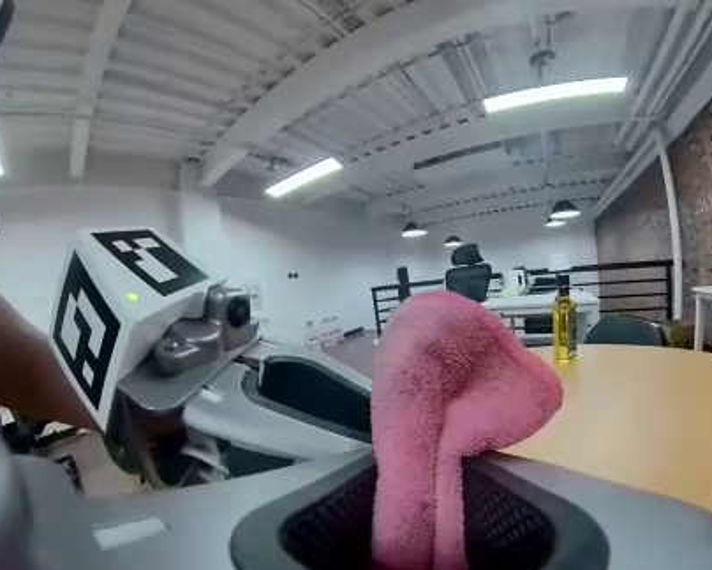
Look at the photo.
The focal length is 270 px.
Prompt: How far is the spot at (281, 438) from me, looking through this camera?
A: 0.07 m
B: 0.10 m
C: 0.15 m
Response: B

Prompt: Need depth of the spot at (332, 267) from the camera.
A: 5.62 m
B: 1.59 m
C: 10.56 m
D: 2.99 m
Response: A

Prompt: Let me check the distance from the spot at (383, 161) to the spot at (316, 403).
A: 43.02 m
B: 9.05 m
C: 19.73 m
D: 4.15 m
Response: D

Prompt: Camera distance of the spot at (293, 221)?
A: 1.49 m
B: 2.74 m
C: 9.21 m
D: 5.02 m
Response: D

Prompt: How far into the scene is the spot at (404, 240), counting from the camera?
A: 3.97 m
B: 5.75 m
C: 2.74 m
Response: B

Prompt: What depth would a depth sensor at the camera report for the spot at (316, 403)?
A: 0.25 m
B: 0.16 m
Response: B

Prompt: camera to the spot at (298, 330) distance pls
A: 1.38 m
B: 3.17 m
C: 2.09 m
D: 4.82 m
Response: D

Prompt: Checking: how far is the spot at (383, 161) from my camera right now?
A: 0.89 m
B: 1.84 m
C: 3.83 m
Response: C

